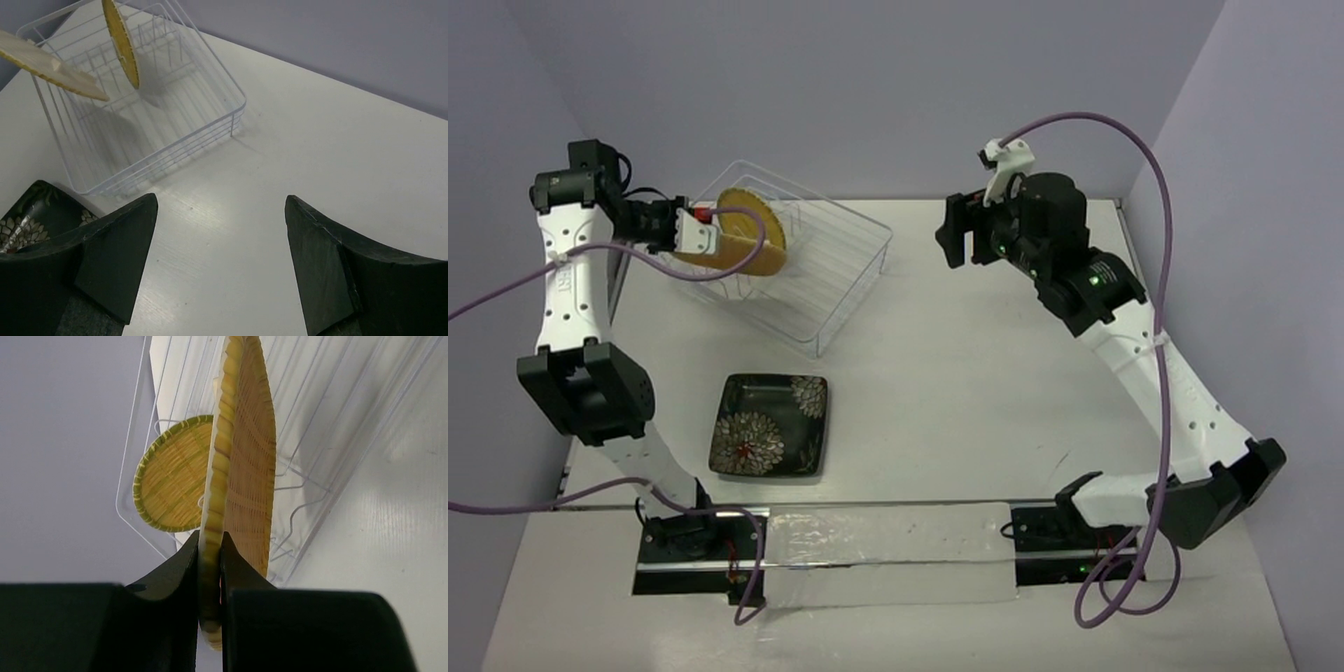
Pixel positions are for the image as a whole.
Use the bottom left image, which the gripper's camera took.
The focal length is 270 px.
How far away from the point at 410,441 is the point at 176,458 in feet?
0.86

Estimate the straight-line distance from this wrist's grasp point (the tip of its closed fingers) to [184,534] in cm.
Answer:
38.1

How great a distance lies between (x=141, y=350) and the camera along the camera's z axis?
1.630ft

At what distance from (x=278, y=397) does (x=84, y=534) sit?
36.0 centimetres

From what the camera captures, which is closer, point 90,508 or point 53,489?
point 53,489

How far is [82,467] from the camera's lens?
0.43 metres

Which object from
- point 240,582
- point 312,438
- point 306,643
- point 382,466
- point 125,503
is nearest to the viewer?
point 306,643

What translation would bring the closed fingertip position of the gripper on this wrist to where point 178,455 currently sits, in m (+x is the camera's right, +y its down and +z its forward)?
(-0.047, -0.078, 0.182)

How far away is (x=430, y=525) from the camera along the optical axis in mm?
298

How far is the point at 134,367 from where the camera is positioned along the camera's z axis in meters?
0.51

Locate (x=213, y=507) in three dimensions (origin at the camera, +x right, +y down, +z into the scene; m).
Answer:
(-0.004, 0.001, 0.118)

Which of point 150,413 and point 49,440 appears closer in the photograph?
point 49,440

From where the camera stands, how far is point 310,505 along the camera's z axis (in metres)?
0.37

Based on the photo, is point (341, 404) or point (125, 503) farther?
point (125, 503)

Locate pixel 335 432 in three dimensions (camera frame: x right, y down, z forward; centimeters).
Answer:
(13.9, -9.0, 33.5)

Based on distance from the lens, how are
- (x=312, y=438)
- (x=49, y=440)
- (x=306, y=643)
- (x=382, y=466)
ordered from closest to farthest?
(x=306, y=643), (x=382, y=466), (x=312, y=438), (x=49, y=440)

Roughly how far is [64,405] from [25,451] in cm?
9.3

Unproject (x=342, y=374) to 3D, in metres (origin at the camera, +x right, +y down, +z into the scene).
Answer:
(0.140, -0.154, 0.318)

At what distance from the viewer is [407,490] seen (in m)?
0.30

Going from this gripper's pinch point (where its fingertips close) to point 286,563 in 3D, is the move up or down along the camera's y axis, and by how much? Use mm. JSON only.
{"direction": "down", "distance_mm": 68}

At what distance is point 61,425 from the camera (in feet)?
1.33

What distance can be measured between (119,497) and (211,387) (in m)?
0.24

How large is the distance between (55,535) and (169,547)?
0.21 m

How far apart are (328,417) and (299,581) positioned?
0.23 m

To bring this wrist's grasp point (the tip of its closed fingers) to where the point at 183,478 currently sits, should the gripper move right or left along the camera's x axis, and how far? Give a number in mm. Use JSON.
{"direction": "left", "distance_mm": 45}

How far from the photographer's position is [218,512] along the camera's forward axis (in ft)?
0.39

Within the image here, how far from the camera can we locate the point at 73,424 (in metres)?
0.42
